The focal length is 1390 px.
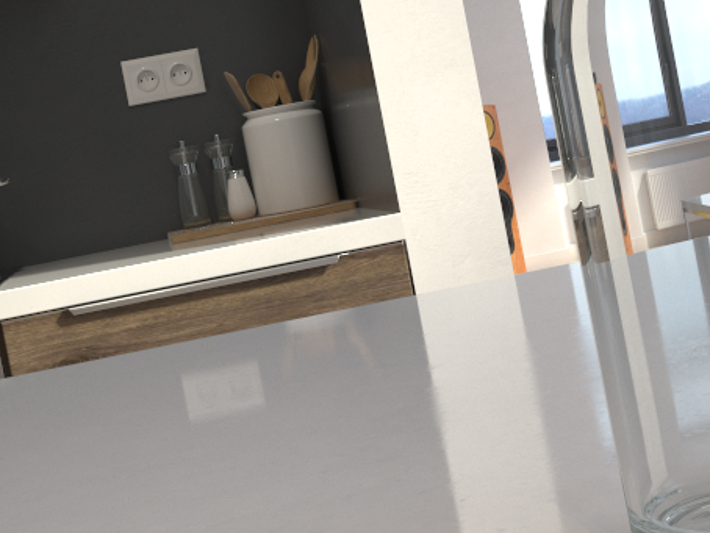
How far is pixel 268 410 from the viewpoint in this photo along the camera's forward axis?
669 millimetres

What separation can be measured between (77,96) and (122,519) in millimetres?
2118

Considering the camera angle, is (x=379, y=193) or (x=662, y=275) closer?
(x=662, y=275)

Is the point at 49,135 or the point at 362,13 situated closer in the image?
the point at 362,13

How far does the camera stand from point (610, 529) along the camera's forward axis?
0.40 meters

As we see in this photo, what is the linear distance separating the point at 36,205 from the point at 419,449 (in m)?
2.11

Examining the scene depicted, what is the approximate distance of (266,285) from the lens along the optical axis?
2016mm

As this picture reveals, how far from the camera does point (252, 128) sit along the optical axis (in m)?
2.47

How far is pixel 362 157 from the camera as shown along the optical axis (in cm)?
227

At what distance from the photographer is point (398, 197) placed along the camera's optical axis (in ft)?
6.69

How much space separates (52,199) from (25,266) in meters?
0.13

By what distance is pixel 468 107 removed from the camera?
2048mm

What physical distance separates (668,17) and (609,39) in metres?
0.01

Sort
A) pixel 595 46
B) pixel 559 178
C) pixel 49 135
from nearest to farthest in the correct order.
pixel 595 46
pixel 49 135
pixel 559 178

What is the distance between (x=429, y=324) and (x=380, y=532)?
427mm

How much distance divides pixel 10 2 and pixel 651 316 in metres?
2.34

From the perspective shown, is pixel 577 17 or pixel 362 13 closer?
pixel 577 17

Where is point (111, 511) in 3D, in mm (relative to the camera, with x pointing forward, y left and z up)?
(522, 91, -92)

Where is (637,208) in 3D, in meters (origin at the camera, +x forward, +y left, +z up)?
(0.33, -0.07, 0.01)

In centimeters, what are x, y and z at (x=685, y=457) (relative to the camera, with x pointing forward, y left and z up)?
(34, -8, -4)

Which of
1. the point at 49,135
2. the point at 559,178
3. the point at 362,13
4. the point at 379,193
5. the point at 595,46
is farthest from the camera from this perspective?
the point at 559,178

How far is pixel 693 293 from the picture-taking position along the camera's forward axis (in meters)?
0.33

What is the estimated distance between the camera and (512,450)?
506 mm
